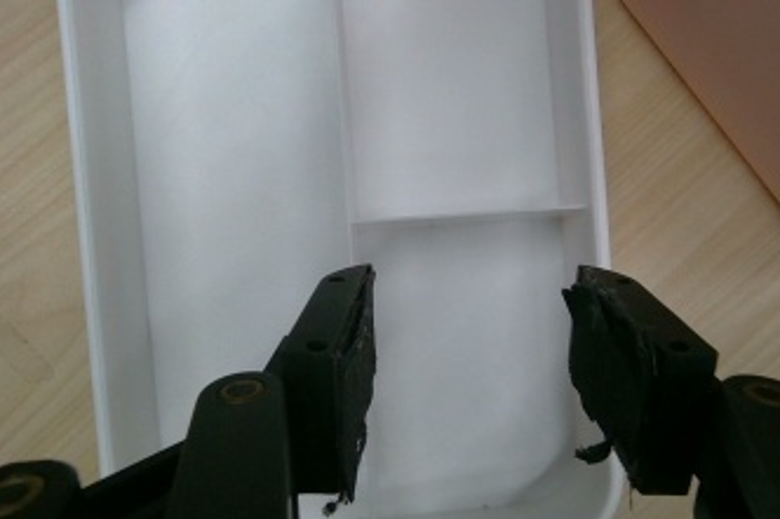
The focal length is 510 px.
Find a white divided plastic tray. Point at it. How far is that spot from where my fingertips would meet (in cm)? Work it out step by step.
Where the fingertips would meet: at (475, 315), depth ≈ 11.4 cm
White divided plastic tray: at (313, 137), depth ≈ 18.0 cm
Forward = object depth - fingertip depth = 18.0 - 11.4 = 6.6 cm
Right of the fingertips ≈ -5.1 cm
Down from the fingertips ≈ -5.9 cm
Total distance = √(forward² + right² + down²) = √(6.6² + (-5.1)² + (-5.9)²) = 10.2 cm
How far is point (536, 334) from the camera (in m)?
0.186
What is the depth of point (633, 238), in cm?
18.7
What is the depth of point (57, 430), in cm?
17.7
